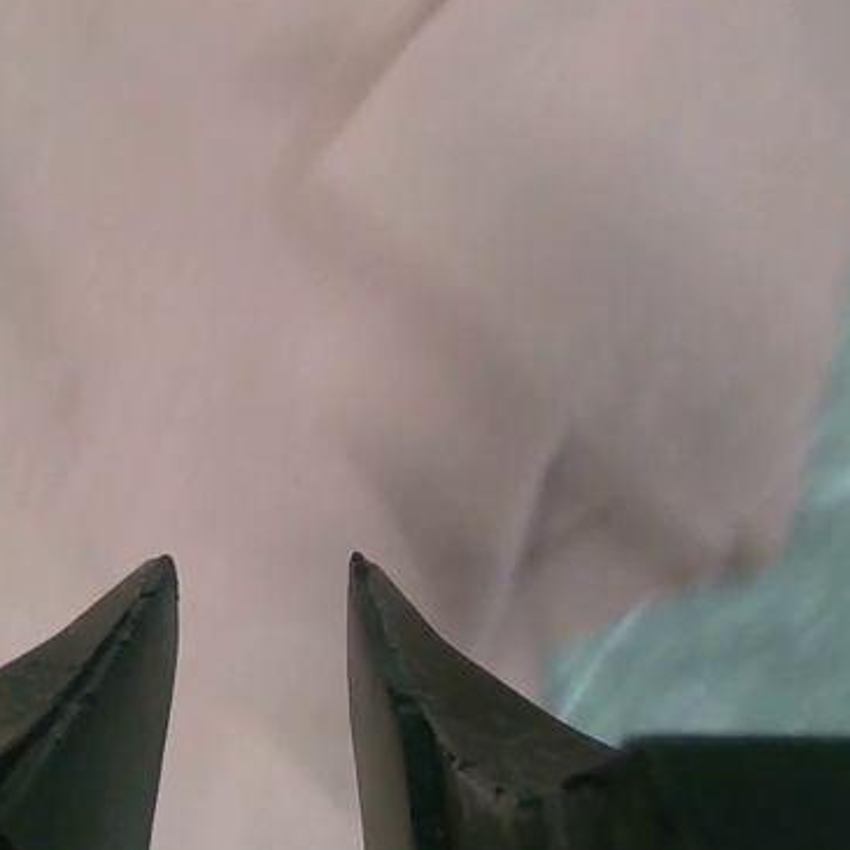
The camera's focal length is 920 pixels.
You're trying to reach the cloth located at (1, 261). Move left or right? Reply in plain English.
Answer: For alignment with the cloth located at (1, 261), the direction of travel is left.
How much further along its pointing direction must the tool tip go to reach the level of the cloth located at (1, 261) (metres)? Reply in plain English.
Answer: The forward distance from the fingertips along the gripper's axis to the cloth located at (1, 261) is 0.075 meters.
